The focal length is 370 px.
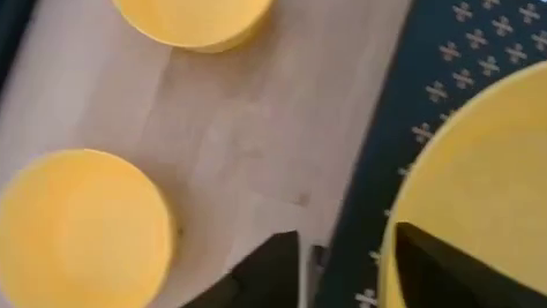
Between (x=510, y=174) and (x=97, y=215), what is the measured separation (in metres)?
0.281

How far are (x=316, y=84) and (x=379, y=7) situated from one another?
80mm

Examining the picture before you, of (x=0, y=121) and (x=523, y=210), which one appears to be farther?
(x=0, y=121)

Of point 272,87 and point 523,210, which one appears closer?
point 523,210

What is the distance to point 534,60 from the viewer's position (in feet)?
0.427

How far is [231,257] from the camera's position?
0.945 ft

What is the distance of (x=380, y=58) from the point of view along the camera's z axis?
11.45 inches

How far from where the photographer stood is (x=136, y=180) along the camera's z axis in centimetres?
28.4

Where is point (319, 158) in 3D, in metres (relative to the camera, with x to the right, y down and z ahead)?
(0.036, 0.004, 0.288)

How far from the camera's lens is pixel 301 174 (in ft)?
0.946

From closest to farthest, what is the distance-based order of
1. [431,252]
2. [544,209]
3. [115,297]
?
[431,252] < [544,209] < [115,297]

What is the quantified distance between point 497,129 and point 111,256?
0.279 metres

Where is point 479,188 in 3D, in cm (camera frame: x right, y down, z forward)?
(7.1, 1.2, 12.1)

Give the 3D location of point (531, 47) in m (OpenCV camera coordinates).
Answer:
(0.095, -0.039, 0.130)

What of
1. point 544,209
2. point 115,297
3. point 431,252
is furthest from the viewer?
point 115,297

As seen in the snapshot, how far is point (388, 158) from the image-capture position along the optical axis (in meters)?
0.133

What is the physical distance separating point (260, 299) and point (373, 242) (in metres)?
0.078

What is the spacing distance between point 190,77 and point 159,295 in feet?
0.561

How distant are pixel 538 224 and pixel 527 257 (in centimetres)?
1.2

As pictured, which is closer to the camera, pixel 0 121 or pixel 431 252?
pixel 431 252

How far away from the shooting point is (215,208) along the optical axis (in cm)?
29.3

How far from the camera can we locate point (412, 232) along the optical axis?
3.67 inches

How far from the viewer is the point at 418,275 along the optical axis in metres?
0.083
